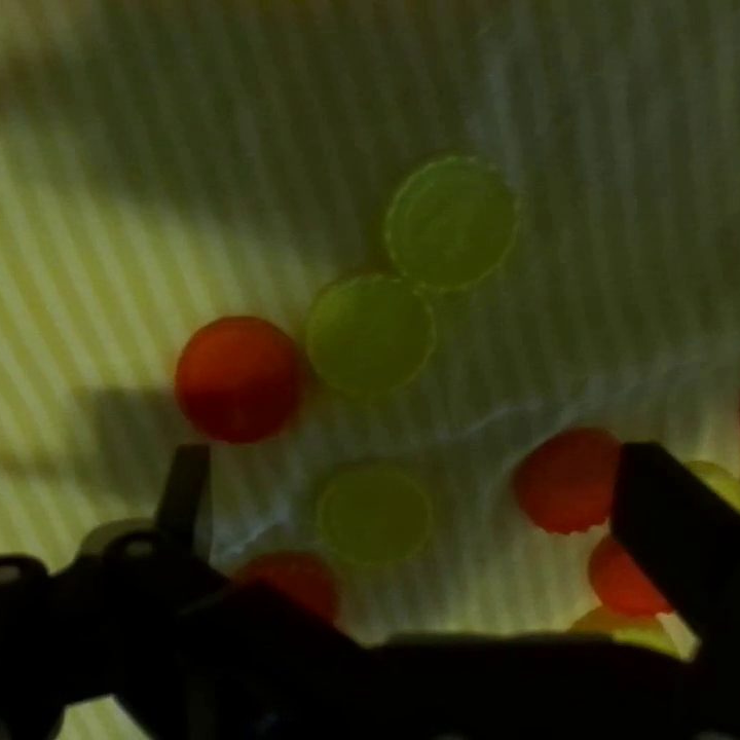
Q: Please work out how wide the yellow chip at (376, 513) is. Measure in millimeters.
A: 31 mm
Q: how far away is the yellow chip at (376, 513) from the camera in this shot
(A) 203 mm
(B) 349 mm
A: (A) 203 mm
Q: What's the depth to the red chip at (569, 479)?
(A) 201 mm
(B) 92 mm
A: (A) 201 mm
